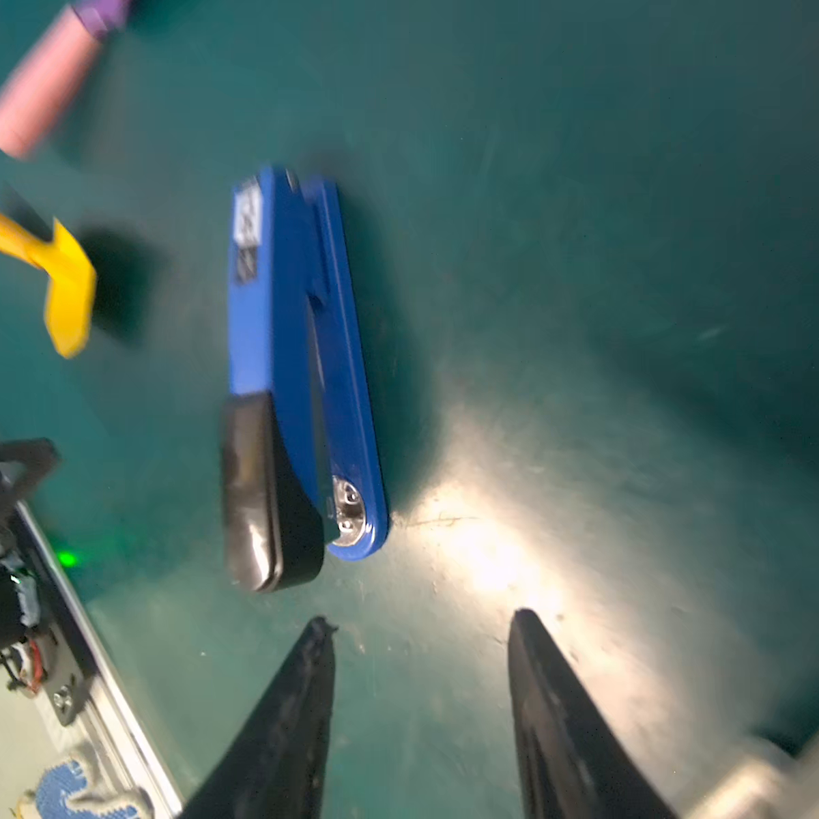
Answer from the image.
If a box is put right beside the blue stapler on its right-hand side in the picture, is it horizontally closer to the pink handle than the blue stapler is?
No
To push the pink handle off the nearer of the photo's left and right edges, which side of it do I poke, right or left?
Right
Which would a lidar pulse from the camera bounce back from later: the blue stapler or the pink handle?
The pink handle
